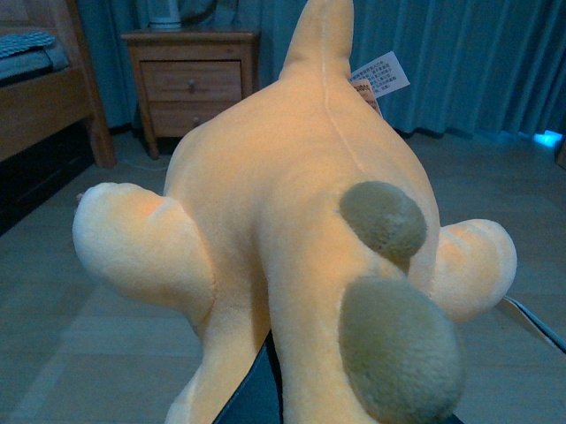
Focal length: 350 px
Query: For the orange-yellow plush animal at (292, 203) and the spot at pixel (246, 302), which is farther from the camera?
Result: the spot at pixel (246, 302)
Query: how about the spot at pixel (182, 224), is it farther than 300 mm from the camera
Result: no
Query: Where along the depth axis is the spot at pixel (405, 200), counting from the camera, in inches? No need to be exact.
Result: 3 in
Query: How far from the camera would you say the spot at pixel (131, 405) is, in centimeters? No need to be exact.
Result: 63 cm
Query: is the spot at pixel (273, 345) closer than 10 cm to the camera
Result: yes
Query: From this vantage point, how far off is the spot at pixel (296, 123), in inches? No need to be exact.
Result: 5 in
